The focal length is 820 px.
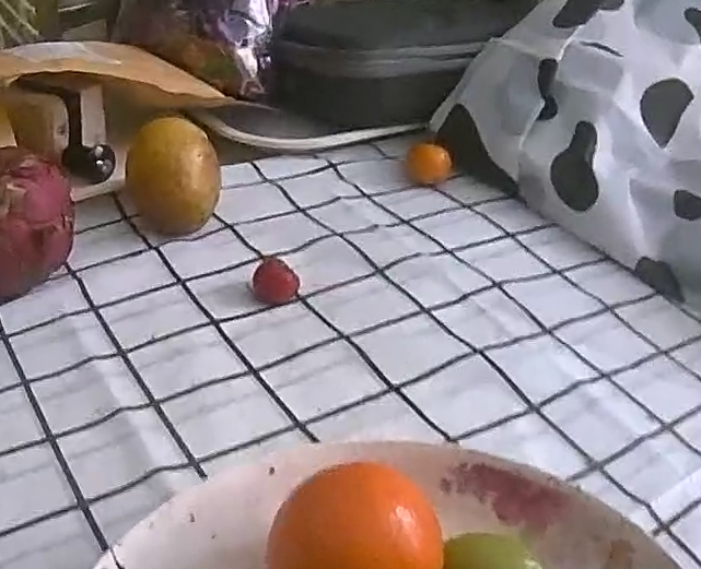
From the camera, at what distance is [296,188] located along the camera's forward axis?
1.621ft

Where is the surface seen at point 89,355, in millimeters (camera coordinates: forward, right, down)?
(349, -116, 30)

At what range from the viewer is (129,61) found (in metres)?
0.487

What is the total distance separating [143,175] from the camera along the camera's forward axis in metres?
0.419

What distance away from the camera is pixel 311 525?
21.4 centimetres

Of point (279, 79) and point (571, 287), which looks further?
point (279, 79)

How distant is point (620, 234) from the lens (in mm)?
448

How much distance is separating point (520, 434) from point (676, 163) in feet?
0.803

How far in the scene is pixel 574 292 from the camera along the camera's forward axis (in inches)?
16.54

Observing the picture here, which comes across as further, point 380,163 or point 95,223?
point 380,163

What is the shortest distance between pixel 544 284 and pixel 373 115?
0.178 meters

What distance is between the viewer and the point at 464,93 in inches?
20.79

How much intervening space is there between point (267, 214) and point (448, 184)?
124 mm

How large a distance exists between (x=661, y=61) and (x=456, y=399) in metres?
0.312

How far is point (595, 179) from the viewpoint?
0.460 m

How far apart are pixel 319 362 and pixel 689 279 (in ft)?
0.731

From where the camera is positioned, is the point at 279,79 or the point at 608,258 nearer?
the point at 608,258

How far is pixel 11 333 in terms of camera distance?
0.359 meters

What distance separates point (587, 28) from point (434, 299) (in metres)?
0.238

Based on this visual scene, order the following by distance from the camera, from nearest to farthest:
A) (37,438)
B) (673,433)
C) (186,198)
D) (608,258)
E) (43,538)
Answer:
1. (43,538)
2. (37,438)
3. (673,433)
4. (186,198)
5. (608,258)

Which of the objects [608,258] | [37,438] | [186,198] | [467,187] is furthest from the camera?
[467,187]

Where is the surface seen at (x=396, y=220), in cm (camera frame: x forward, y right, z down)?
(46.8, 2.6, -3.7)

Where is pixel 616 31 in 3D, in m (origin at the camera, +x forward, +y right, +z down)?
(0.515, 0.180, -0.176)
